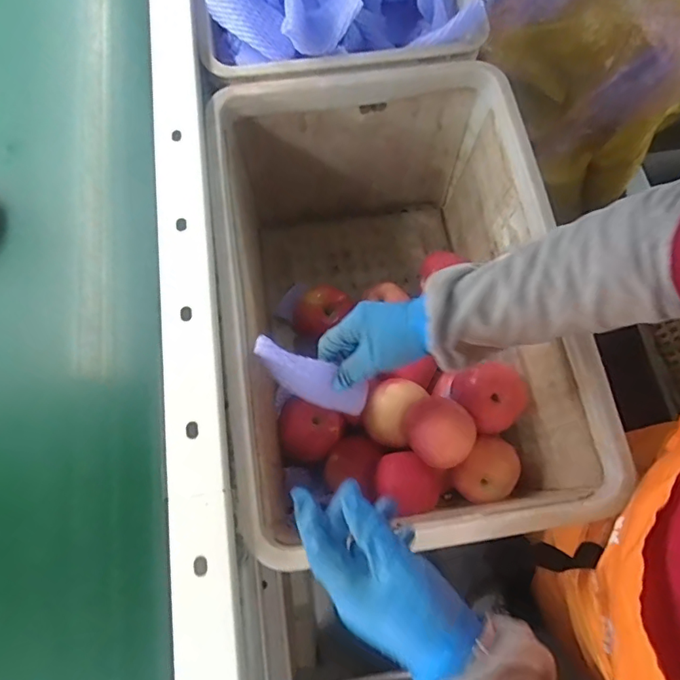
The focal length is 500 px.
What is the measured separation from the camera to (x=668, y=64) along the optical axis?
35.38 inches

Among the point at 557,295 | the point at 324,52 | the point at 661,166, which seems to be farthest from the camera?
the point at 661,166

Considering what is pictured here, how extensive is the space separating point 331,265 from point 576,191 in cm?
66.4

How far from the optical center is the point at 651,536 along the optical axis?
0.236 meters

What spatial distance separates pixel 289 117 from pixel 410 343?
0.353 meters

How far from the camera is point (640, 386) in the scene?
1.068 meters

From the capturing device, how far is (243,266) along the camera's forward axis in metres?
0.558

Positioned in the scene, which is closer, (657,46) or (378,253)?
(378,253)

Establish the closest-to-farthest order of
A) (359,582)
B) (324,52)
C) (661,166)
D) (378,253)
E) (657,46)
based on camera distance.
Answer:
1. (359,582)
2. (324,52)
3. (378,253)
4. (657,46)
5. (661,166)

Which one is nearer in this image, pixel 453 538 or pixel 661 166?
pixel 453 538

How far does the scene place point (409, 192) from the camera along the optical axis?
2.652 ft

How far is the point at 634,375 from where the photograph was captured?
1064mm

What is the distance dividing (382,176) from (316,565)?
588mm

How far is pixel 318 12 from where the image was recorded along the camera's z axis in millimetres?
651

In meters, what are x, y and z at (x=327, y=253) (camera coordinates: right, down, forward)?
(-0.021, -0.144, 0.828)

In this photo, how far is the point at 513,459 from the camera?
586 millimetres

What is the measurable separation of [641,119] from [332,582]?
3.515ft

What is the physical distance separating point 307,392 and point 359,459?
174mm

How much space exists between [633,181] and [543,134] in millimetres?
245

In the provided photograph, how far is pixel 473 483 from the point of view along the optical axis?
0.587 metres

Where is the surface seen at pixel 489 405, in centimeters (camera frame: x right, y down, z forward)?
(18.0, 7.9, 59.6)

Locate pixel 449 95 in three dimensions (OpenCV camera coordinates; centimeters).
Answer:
(14.0, -31.4, 63.7)

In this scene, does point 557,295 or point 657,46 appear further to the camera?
point 657,46
